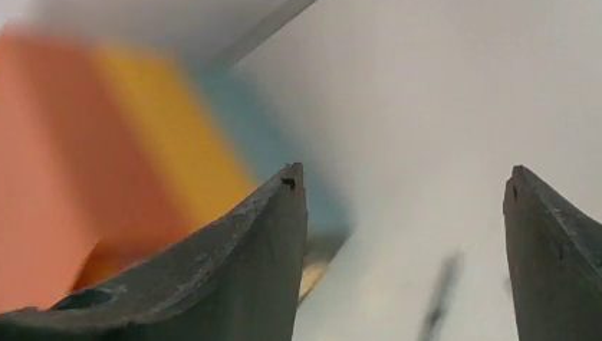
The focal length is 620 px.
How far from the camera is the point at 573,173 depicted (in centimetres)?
38.3

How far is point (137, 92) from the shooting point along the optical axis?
520 millimetres

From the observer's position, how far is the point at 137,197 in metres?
0.422

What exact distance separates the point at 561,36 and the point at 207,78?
33.4 centimetres

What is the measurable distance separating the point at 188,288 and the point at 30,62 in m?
0.450

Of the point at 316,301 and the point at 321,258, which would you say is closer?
the point at 321,258

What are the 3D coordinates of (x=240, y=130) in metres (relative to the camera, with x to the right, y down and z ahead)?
(-0.050, -0.036, 0.554)

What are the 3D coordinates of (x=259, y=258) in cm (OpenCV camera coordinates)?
(-0.6, 1.4, 10.5)

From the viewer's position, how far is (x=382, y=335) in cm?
49.7

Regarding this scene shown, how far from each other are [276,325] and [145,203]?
315mm

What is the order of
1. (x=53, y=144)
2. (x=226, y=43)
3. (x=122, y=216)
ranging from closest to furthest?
(x=122, y=216), (x=53, y=144), (x=226, y=43)

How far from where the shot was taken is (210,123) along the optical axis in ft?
1.769

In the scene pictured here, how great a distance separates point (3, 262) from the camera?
18.55 inches

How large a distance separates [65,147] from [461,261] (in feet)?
0.912

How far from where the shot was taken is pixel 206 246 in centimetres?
10.2

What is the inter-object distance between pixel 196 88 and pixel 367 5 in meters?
0.170

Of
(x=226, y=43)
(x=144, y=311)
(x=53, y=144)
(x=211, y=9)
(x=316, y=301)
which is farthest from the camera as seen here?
(x=226, y=43)

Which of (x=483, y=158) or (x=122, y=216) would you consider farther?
(x=483, y=158)

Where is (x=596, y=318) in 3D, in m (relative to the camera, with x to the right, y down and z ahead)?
(0.037, 0.019, 0.075)

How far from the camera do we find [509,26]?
0.422m

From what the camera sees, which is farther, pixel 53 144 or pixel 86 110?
pixel 86 110

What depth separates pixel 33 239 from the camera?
17.21 inches

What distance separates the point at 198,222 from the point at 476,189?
193mm
